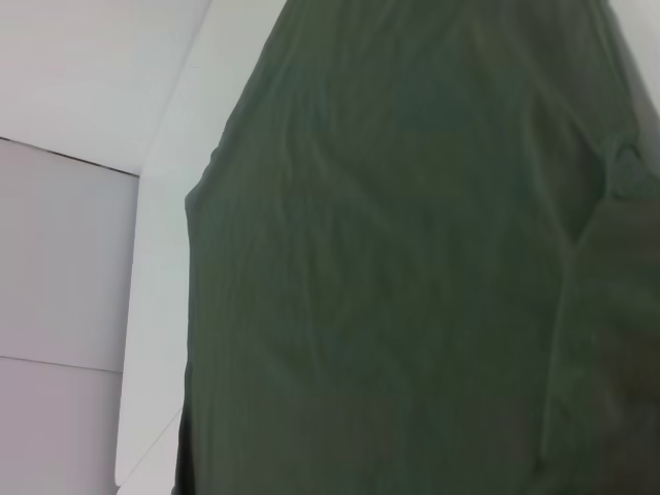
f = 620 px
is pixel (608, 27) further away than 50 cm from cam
No
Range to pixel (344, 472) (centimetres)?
33.2
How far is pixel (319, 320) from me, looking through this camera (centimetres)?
39.5
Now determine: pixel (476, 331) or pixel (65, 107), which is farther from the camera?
pixel (65, 107)
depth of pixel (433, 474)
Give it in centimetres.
26.9
